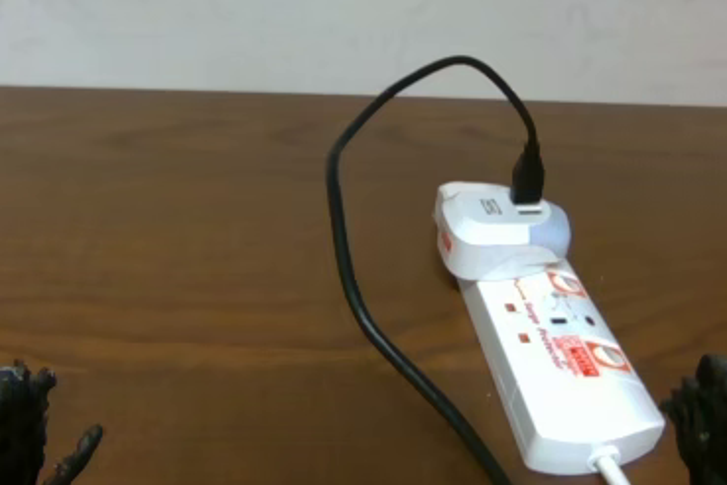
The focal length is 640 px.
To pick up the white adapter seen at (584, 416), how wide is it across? That'd be about 2.5 in.
